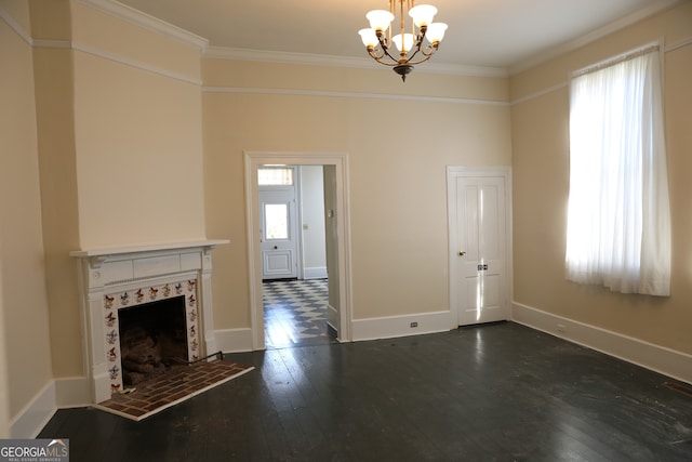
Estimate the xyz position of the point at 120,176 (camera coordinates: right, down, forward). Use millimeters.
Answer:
(-1985, -476, 3916)

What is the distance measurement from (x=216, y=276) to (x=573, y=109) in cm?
437

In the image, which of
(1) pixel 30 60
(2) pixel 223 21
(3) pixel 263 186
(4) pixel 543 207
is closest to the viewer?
(1) pixel 30 60

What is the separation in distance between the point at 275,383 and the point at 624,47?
4.66 meters

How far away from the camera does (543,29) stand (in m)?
4.59

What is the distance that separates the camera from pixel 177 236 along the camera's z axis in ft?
14.5

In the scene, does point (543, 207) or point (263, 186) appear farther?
point (263, 186)

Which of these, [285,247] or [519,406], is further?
[285,247]

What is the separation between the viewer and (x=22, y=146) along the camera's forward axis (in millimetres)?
3270

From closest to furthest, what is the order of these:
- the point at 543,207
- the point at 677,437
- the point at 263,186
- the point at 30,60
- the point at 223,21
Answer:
the point at 677,437 < the point at 30,60 < the point at 223,21 < the point at 543,207 < the point at 263,186

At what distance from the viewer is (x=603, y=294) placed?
185 inches

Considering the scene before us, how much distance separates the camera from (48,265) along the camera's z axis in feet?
11.7

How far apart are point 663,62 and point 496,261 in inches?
115

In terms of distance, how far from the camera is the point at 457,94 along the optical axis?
577 cm

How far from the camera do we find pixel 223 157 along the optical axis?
4.93m

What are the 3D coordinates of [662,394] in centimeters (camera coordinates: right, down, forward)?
(258, 133, 362)

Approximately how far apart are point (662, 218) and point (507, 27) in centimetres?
235

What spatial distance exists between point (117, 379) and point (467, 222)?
435 cm

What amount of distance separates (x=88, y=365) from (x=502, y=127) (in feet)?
17.9

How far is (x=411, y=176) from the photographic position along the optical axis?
18.3 ft

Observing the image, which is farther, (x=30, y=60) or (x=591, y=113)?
(x=591, y=113)

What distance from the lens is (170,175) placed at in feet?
14.3

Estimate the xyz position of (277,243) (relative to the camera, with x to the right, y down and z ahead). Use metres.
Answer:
(-1.59, 0.30, 10.32)
